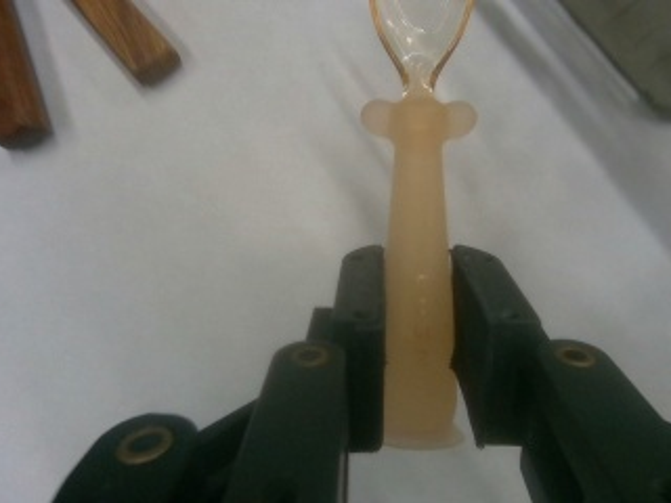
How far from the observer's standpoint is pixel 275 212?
14.8cm

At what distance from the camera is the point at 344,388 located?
2.46 inches

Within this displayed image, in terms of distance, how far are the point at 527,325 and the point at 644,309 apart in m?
0.089

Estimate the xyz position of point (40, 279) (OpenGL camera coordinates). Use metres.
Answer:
(-0.093, -0.009, -0.154)

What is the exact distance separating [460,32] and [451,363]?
0.232 feet

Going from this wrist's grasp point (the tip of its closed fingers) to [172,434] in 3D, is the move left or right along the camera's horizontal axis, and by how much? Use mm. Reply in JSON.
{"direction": "left", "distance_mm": 40}

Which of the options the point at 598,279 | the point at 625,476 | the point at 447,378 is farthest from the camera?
the point at 598,279

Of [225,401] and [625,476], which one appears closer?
[625,476]

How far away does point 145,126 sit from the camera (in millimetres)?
158

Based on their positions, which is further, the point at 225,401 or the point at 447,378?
the point at 225,401

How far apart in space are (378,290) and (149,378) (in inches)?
3.78

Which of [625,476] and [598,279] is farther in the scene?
[598,279]

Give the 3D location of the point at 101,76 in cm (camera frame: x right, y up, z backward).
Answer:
(-8.0, 6.0, -16.4)

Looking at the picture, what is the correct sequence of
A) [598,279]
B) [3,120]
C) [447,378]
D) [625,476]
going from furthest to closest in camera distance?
[3,120]
[598,279]
[447,378]
[625,476]

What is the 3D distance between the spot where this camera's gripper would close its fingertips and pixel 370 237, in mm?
35

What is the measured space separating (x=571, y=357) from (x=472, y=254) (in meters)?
0.030

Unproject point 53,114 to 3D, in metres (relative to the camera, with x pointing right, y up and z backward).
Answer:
(-0.095, 0.047, -0.163)

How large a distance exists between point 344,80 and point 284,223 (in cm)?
5.2

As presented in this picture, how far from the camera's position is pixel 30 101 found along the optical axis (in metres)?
0.154

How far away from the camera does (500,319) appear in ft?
0.223

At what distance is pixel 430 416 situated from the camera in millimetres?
78

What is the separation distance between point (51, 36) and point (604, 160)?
19.3 cm

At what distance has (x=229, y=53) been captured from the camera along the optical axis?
160mm

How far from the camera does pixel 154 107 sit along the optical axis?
6.27 inches

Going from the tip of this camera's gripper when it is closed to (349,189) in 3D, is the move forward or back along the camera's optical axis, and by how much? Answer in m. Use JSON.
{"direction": "forward", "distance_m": 0.036}

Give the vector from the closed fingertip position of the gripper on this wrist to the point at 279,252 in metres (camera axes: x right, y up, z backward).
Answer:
(-0.036, 0.006, -0.035)

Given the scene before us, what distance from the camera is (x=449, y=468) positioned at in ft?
0.425
